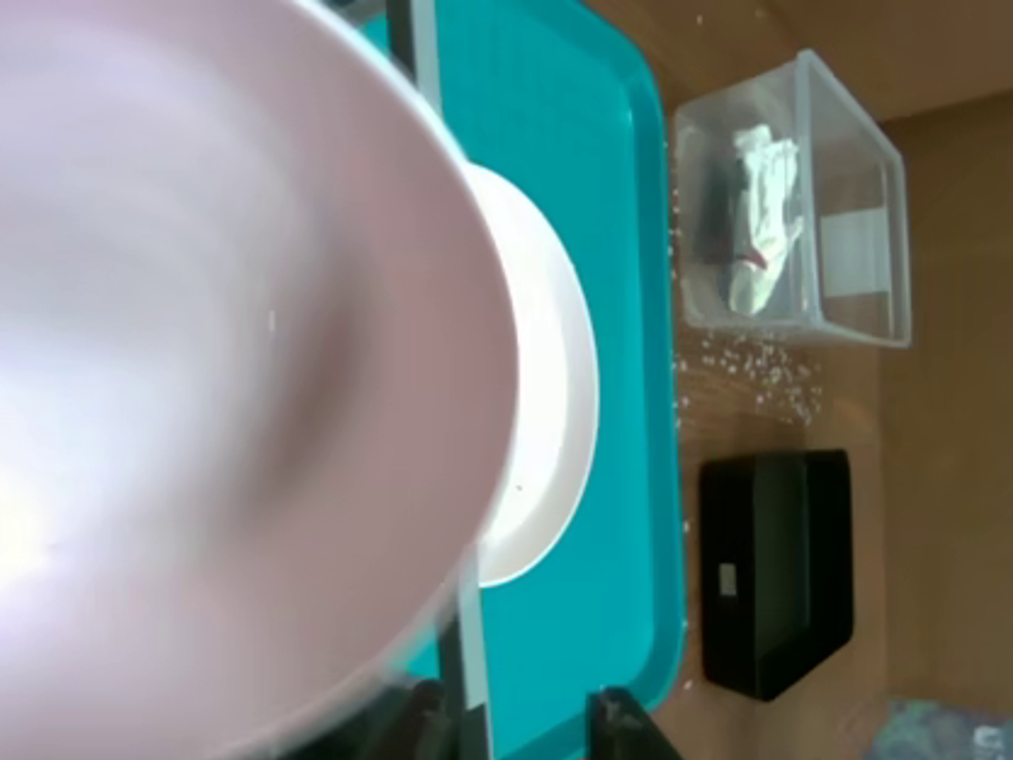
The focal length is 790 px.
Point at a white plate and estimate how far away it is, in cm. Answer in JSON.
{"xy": [552, 433], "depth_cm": 41.5}
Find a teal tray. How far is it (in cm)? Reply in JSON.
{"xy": [552, 110], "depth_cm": 43.8}
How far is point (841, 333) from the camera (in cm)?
56.0
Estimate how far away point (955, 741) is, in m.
1.110
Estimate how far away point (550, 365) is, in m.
0.415
